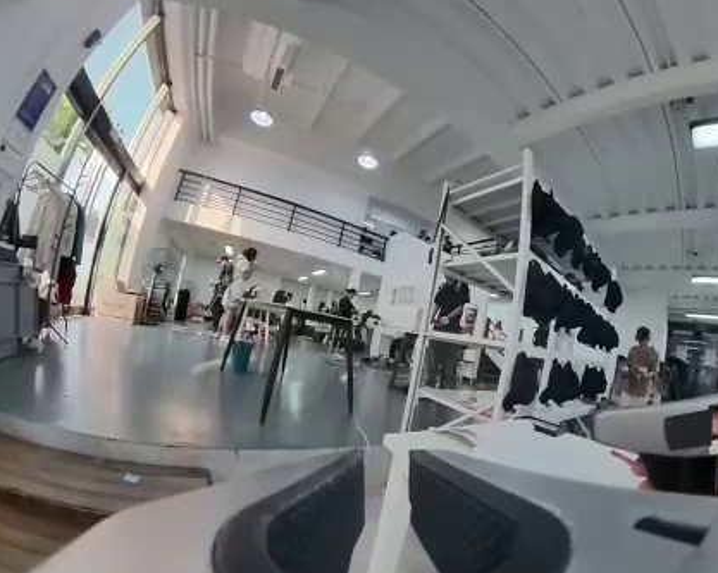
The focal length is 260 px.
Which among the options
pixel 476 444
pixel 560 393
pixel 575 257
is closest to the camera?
pixel 476 444

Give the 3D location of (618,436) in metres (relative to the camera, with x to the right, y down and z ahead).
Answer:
(0.946, 0.519, 0.577)

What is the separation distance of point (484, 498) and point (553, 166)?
3076 millimetres

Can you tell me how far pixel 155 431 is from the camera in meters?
0.98

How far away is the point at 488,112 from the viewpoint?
1773 mm

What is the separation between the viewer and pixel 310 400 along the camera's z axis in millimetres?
1965

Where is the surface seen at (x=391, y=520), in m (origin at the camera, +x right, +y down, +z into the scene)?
(0.060, 0.498, 0.419)

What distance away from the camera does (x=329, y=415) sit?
1695 millimetres

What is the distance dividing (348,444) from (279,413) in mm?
538

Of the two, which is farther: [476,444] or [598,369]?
[598,369]

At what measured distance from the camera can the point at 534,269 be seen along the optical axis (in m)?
0.98

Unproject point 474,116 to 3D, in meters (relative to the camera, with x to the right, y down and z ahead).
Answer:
(0.862, -1.371, 1.780)

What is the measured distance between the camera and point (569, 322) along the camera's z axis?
1.17 m

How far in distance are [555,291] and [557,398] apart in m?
0.60

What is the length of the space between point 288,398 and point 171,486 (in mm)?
1163

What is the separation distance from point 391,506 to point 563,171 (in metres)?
3.10

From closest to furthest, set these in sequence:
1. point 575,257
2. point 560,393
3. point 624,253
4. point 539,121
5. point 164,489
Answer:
1. point 164,489
2. point 560,393
3. point 575,257
4. point 539,121
5. point 624,253

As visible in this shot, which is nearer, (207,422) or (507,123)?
(207,422)

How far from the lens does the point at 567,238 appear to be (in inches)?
45.69

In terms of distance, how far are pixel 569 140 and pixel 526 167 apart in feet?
4.57

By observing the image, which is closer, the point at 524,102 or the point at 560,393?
the point at 560,393

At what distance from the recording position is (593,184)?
2.10m

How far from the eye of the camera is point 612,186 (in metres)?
1.97
